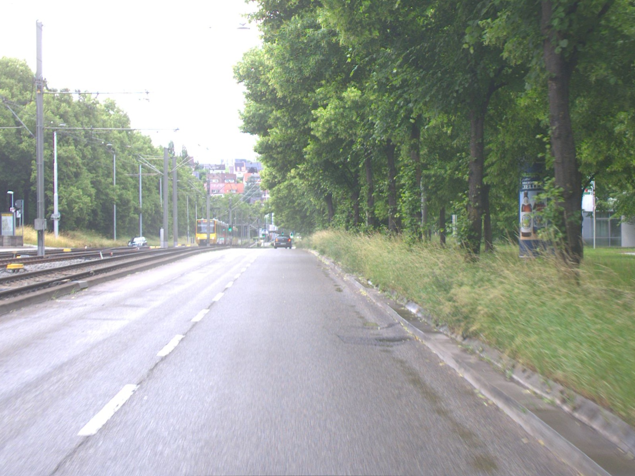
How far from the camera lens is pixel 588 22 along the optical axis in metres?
16.3

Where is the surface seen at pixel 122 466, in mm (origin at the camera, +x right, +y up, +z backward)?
(-1238, -1440, -8636)

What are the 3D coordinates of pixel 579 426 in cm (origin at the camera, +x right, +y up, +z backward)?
(189, -135, -985)

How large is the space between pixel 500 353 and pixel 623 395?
5022mm

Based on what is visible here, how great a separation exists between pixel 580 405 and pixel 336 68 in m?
19.4

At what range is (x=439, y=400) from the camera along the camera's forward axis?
12465mm

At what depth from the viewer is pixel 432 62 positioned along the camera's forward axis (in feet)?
90.2

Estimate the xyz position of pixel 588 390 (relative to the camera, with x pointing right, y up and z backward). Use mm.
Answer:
(2009, -1124, -10132)

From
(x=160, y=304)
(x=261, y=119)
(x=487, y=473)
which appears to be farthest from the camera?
(x=261, y=119)

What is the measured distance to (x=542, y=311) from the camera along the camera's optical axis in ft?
42.9

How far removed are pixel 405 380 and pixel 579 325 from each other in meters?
2.81

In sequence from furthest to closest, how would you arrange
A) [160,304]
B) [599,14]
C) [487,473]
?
[160,304] → [599,14] → [487,473]

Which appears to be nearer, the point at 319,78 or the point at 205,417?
the point at 205,417

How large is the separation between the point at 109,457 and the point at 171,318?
1336 cm

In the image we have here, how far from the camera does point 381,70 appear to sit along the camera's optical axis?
1194 inches

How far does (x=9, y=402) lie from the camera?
11.6m

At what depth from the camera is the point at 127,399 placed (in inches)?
471

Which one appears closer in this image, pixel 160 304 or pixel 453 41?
pixel 160 304

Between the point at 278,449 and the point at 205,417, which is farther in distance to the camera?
the point at 205,417

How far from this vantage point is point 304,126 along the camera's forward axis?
55.4 m

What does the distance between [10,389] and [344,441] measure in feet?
13.1

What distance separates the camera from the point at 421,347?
58.3 feet

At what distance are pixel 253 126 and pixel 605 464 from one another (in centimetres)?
4913
